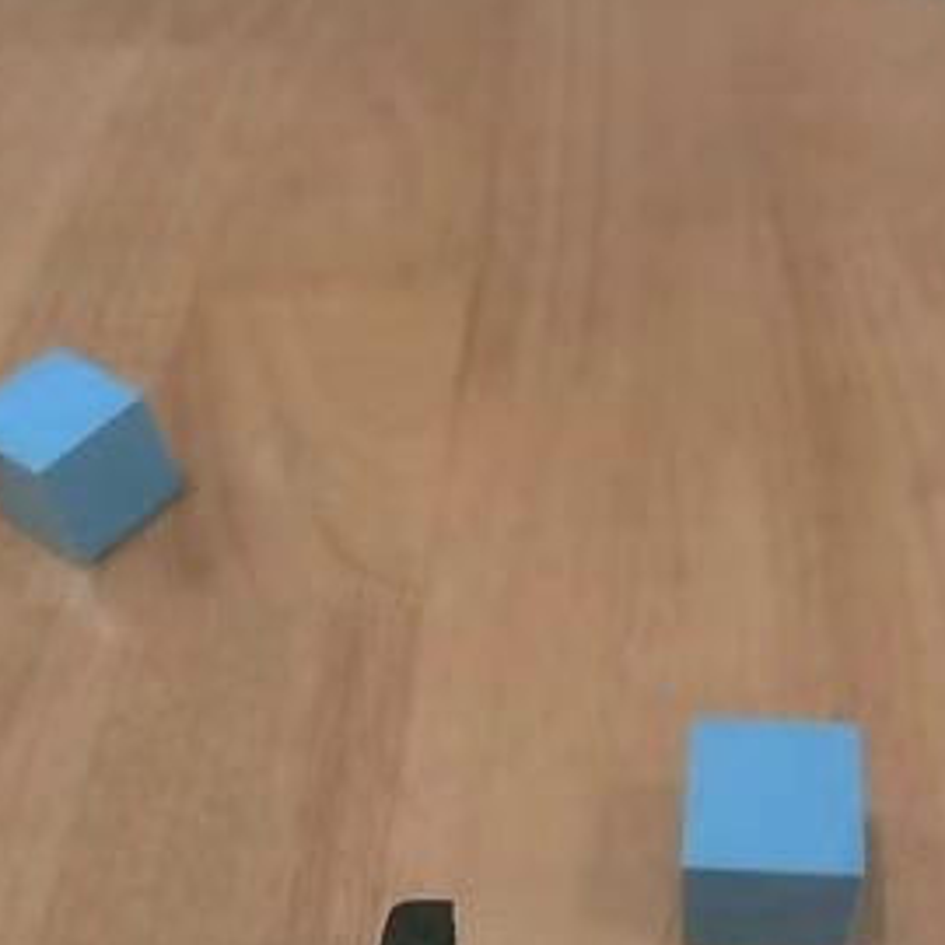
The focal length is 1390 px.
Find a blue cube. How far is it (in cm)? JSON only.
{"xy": [75, 467], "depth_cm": 29.4}
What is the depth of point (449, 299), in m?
0.370
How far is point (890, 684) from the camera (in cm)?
28.3
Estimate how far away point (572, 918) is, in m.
0.251
